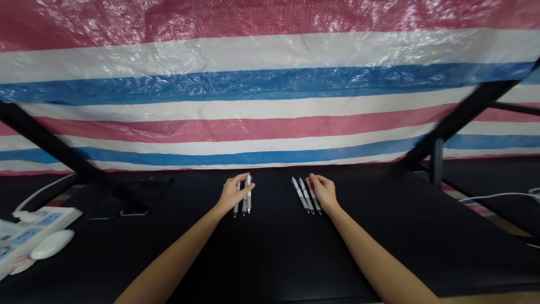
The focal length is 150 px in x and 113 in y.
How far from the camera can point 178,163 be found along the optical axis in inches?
17.07

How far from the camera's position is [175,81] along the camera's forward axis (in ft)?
0.82

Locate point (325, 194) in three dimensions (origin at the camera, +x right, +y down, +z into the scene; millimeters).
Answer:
(136, 141, 394)

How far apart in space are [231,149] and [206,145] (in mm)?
65

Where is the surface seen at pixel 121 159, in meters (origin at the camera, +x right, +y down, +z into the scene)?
(-0.476, 0.031, 0.425)

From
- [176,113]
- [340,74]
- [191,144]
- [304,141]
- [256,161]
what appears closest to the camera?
[340,74]

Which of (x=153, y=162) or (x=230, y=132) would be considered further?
(x=153, y=162)

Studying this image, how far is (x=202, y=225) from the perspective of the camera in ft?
0.98

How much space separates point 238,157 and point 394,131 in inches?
18.25

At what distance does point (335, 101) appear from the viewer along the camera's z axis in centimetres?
32.8

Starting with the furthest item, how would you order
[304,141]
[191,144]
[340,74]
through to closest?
[304,141] → [191,144] → [340,74]

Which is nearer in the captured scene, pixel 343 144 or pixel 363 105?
pixel 363 105

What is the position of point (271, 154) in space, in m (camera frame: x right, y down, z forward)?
(0.002, 0.008, 0.428)

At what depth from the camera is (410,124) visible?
460mm

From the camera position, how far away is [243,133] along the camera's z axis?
36.4cm

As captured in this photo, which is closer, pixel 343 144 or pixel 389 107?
pixel 389 107

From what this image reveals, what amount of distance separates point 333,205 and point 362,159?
278 millimetres

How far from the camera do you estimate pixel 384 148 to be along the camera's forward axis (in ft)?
1.75

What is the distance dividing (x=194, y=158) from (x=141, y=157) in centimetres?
16.4

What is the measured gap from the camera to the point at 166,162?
42.9cm

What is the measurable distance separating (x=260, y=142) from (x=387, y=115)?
327 millimetres

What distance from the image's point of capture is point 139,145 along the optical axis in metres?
0.36

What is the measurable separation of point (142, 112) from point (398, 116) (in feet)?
2.07
